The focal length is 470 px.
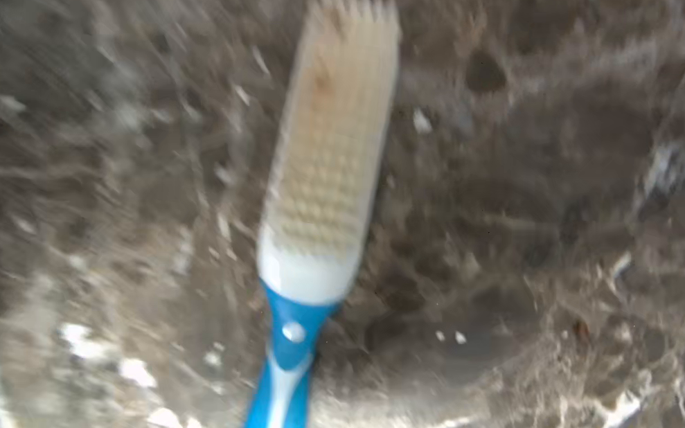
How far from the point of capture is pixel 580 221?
182 mm

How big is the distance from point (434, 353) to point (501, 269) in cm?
4.0

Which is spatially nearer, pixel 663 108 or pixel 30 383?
pixel 30 383

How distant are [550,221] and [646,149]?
47 millimetres

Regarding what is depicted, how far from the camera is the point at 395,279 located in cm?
17.6

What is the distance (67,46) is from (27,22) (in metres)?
0.016

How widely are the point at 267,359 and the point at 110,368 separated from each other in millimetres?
57

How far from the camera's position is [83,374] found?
0.167m

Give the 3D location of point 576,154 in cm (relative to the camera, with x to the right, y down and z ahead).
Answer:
(9.1, -2.1, 18.4)

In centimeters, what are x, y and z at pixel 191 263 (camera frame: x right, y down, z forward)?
(-5.6, 1.8, 17.2)

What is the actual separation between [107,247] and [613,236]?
7.60 inches

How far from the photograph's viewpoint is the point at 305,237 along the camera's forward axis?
0.166m

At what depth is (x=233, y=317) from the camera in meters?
0.172

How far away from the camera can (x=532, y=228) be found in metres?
0.181

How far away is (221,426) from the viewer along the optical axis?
0.553 feet

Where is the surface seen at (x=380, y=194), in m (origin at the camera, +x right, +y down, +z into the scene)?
(0.015, -0.006, 0.178)

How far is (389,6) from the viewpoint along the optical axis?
0.183m

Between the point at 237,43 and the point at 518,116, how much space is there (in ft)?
0.356

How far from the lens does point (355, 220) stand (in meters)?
0.173
